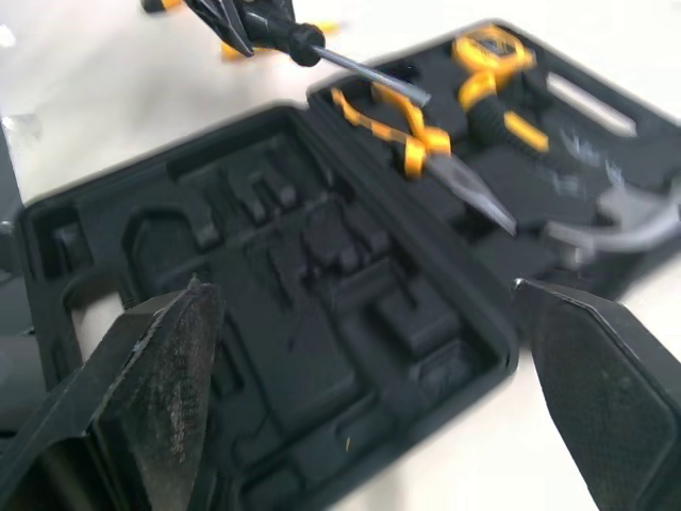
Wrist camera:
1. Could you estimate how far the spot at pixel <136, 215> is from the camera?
24.6 cm
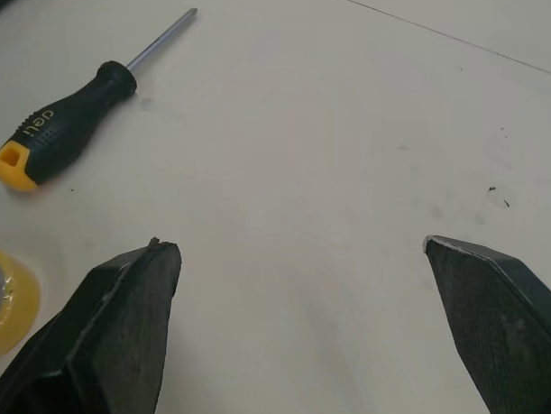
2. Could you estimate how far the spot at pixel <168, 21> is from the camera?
25.1 cm
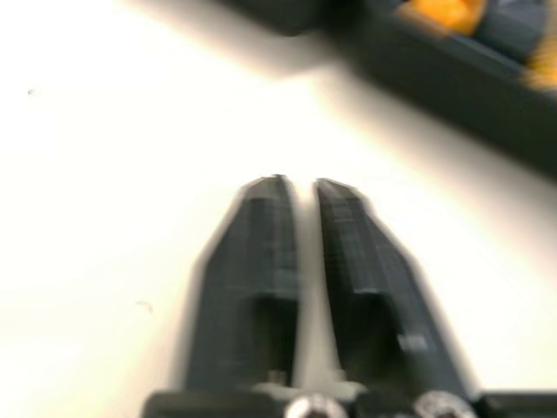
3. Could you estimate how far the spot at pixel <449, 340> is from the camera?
6.1 cm
